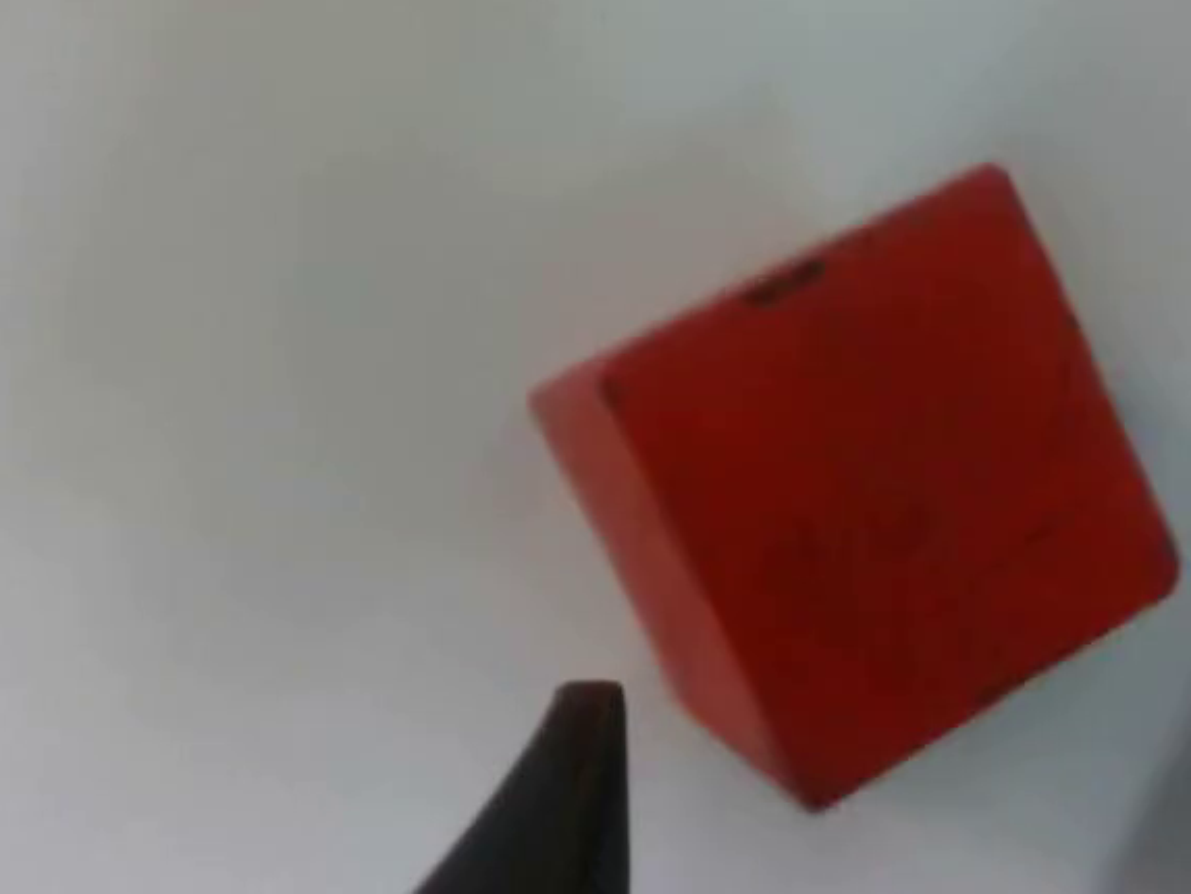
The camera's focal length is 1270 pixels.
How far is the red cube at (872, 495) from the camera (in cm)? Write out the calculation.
Real size: about 5.0 cm
Opposite edges: (762, 278), (980, 708)
Apparent size = sqrt((980 - 762)^2 + (708 - 278)^2) = 482 px
Depth = focal length * real size / apparent size = 1270 * 5.0 / 482 = 13.2 cm
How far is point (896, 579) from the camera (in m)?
0.131
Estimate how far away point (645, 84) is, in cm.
17.6
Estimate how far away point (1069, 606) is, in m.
0.136
